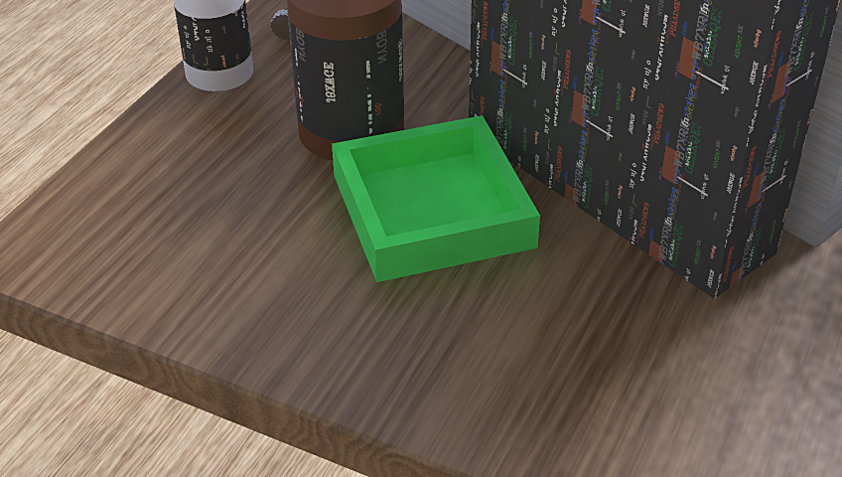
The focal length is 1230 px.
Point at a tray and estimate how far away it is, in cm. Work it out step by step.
Location: (434, 198)
Edge pixels: (349, 214), (517, 178)
Size in pixels = √((517 - 349)² + (214 - 178)²) = 172 px
Physical size ≈ 9.2 cm
Distance = focal length · physical size / size in pixels = 1230 · 9.2 / 172 = 65.8 cm
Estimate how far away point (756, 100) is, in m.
0.538
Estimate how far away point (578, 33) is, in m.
0.609
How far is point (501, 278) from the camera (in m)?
0.633
